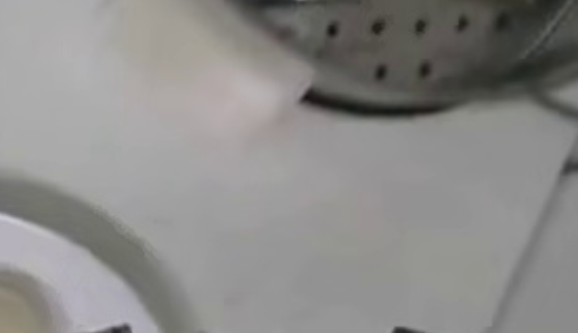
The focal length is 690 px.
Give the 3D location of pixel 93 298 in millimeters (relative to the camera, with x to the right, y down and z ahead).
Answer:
(-125, 84, 427)

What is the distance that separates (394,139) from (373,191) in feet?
0.14

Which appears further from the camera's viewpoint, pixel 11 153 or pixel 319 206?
pixel 319 206

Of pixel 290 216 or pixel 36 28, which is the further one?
pixel 290 216

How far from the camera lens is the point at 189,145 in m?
0.46

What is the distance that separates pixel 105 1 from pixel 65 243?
0.524 ft

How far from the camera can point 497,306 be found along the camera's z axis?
0.54 metres

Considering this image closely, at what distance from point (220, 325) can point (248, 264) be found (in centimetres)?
4.5

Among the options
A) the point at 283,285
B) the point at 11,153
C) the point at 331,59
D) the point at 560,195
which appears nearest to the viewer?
the point at 331,59

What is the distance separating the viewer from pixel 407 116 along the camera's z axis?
505 millimetres

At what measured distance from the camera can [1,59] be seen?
0.42 metres

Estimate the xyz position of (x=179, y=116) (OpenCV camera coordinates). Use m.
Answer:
(-0.075, -0.034, 0.458)

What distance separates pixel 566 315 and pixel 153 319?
333 mm

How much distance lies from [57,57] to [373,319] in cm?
28.7

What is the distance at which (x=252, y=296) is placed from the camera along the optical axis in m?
0.47

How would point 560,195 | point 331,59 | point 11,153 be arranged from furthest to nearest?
point 560,195, point 11,153, point 331,59

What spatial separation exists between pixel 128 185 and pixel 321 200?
13.7 cm

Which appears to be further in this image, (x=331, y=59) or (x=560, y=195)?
(x=560, y=195)

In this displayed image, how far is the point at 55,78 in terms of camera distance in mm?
431

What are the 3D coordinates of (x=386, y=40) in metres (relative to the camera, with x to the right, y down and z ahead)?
(0.048, -0.063, 0.353)

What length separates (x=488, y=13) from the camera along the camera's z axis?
1.226 feet

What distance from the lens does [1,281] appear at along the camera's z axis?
408 millimetres

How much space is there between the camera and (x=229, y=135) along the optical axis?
1.539 feet
